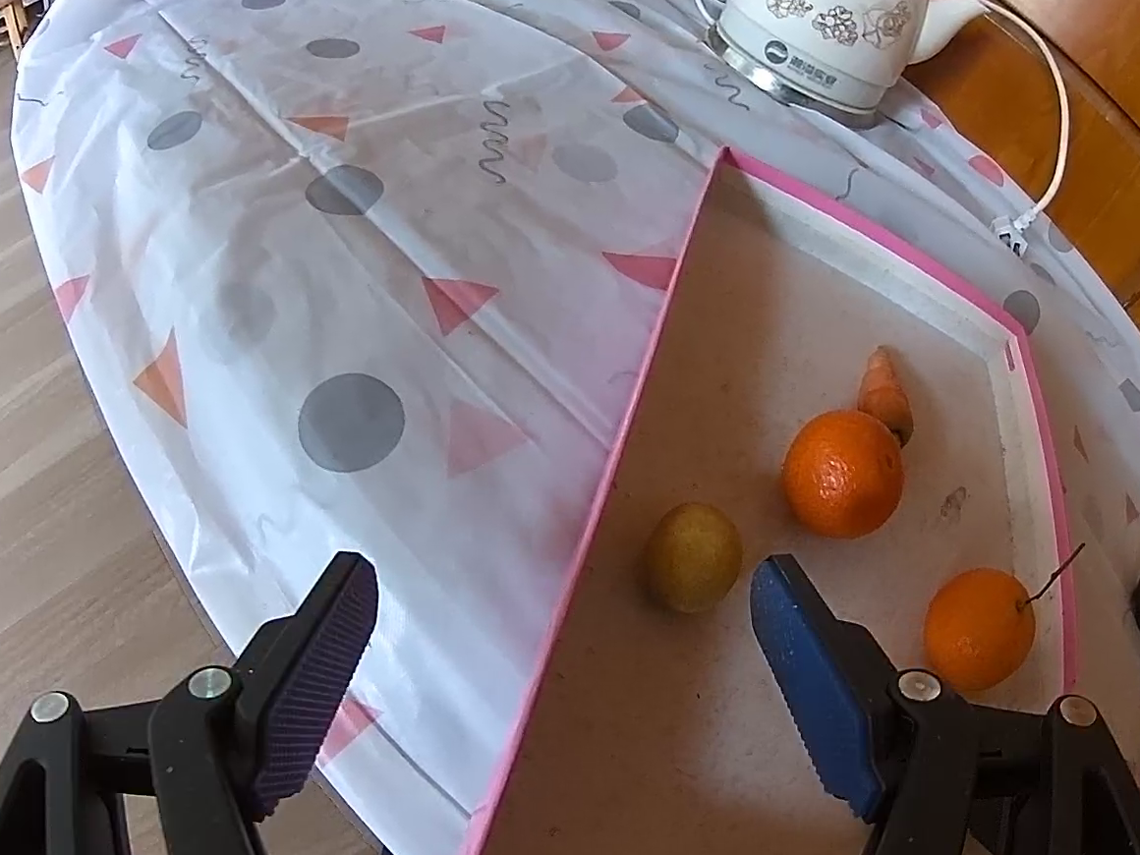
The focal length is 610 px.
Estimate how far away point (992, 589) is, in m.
0.148
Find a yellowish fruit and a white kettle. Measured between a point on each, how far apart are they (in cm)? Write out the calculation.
Yellowish fruit: at (695, 547), depth: about 14.1 cm
White kettle: at (831, 7), depth: about 32.1 cm
Difference in the image plane: about 33.9 cm
Depth difference = 32.1 - 14.1 = 18.0 cm
Straight-line distance = sqrt(difference in the image plane^2 + depth difference^2) = sqrt(33.9^2 + 18.0^2) = 38.4 cm
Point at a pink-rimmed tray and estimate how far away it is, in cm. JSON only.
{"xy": [656, 831], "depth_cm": 12.0}
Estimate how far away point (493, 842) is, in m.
0.110
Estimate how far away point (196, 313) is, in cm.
17.6
